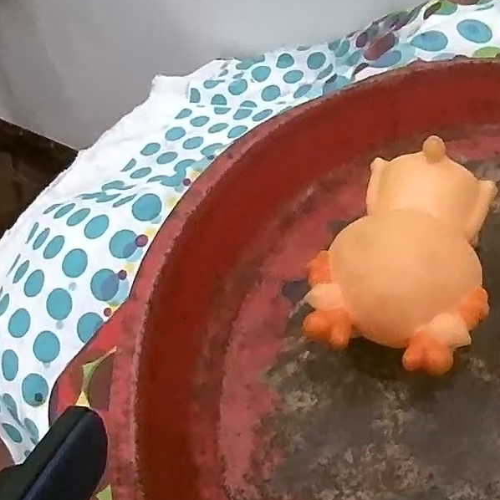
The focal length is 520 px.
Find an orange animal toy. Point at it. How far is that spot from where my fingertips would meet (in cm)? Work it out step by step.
Where the fingertips would meet: at (317, 398), depth ≈ 13.1 cm
Orange animal toy: at (396, 278), depth ≈ 15.3 cm
Ahead = object depth - fingertip depth = 15.3 - 13.1 = 2.2 cm
Right of the fingertips ≈ 2.4 cm
Down from the fingertips ≈ -3.0 cm
Distance = √(ahead² + right² + down²) = √(2.2² + 2.4² + (-3.0)²) = 4.4 cm
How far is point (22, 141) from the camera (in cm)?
139.8
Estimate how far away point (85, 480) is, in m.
0.091
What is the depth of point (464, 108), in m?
0.260
